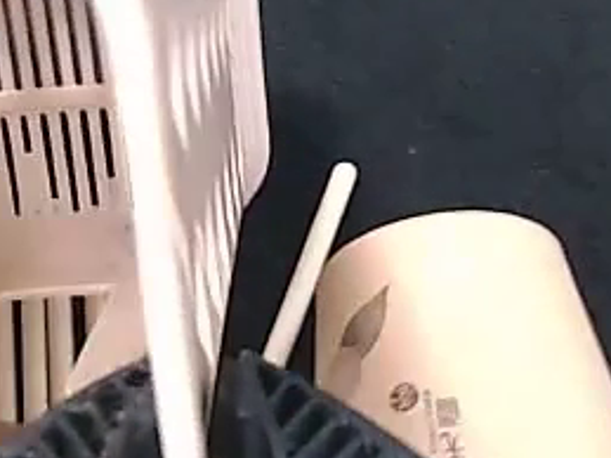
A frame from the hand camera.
[request] Give me the direct distance from pixel (76, 1) to pixel (305, 3). Use millimeters.
[reply] It comes to 64 mm.
[request] For this image, determine the depth of pixel (220, 428). Use millimeters.
[reply] It's 127 mm away.
[request] how far apart pixel (220, 428) and pixel (428, 102)
Use millimeters.
[reply] The distance is about 154 mm.
[request] Work out how far pixel (600, 142) is from the camera's viewpoint. Use millimeters.
[reply] 262 mm from the camera.
[request] In this picture, how far from the camera is pixel (305, 3) in millimeters?
[reply] It's about 274 mm away.
[request] Estimate depth: pixel (76, 1). Use millimeters.
[reply] That's 235 mm.
